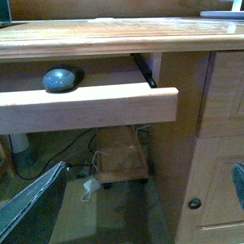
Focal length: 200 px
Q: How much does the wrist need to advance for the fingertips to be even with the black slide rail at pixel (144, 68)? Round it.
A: Roughly 30 centimeters.
